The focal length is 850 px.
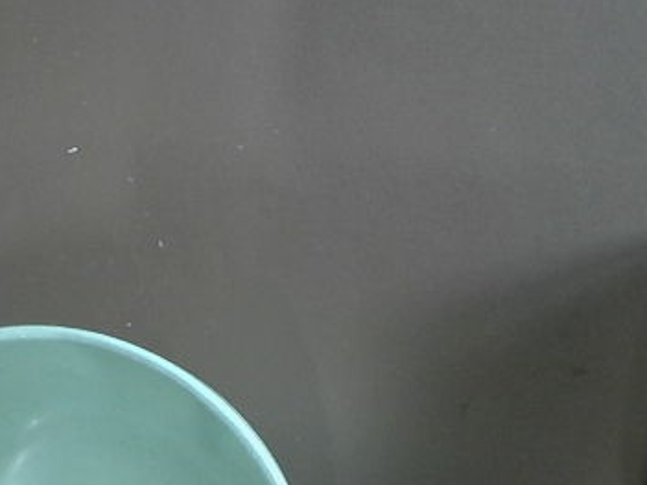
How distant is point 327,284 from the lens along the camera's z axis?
249 mm

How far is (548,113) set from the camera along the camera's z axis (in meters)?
0.245

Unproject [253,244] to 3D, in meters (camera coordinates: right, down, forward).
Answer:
(-0.021, 0.001, 0.252)

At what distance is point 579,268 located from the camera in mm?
242

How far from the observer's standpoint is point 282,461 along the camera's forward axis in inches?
9.78

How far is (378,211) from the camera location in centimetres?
24.8

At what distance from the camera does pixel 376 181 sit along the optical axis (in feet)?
0.816

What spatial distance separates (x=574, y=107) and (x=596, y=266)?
0.150 feet

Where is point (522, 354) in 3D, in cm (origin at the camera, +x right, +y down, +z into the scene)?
(5.6, 3.2, 24.3)

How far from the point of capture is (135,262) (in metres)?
0.255

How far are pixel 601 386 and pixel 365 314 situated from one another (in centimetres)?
6.9

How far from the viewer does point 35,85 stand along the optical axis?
0.260m

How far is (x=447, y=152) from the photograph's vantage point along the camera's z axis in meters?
0.247

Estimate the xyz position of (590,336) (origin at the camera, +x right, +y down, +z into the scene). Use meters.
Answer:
(0.075, 0.026, 0.241)

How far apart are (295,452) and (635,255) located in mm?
112

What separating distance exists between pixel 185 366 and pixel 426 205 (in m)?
0.085

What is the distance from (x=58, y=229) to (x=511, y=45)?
5.72 inches

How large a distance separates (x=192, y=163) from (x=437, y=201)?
74mm
